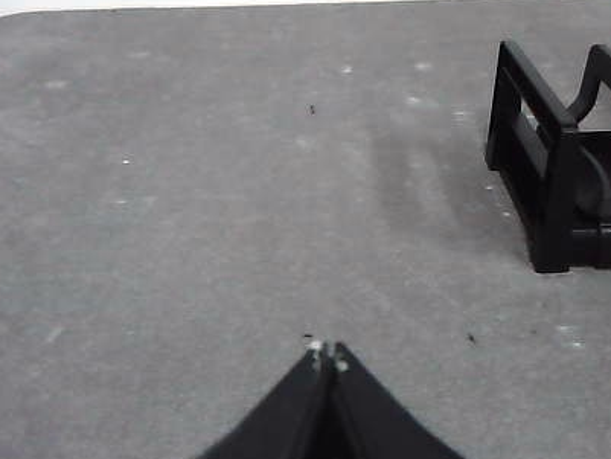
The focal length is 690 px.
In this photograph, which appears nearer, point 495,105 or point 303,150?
point 495,105

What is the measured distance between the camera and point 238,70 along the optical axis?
58.6 cm

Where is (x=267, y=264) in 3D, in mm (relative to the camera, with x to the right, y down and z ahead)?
(-20, 18, 355)

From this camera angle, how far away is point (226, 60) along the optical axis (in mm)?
608

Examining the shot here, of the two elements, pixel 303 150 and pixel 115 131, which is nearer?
pixel 303 150

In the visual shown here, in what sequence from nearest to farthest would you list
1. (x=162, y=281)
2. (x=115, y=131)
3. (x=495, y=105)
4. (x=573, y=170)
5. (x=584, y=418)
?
(x=584, y=418) < (x=573, y=170) < (x=162, y=281) < (x=495, y=105) < (x=115, y=131)

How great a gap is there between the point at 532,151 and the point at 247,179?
0.171 metres

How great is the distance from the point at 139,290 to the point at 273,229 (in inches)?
3.20

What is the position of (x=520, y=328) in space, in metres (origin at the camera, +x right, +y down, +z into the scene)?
(0.097, 0.045, 0.309)

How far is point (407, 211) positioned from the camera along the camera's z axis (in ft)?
1.292

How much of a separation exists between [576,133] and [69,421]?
0.244 metres

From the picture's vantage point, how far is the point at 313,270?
35.0 centimetres

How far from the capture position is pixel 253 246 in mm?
371

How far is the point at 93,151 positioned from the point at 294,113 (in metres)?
0.145

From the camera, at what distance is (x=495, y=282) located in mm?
337

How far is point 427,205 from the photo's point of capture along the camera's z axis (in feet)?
1.312

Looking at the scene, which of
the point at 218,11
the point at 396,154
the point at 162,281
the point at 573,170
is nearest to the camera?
the point at 573,170

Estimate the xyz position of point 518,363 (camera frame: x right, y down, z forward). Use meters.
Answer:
(0.090, 0.057, 0.290)

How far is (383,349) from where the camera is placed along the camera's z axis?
11.84 inches

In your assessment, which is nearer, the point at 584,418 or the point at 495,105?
the point at 584,418

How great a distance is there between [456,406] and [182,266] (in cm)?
15.7

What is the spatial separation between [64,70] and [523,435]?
0.492m

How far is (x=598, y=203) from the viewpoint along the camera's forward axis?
349 mm
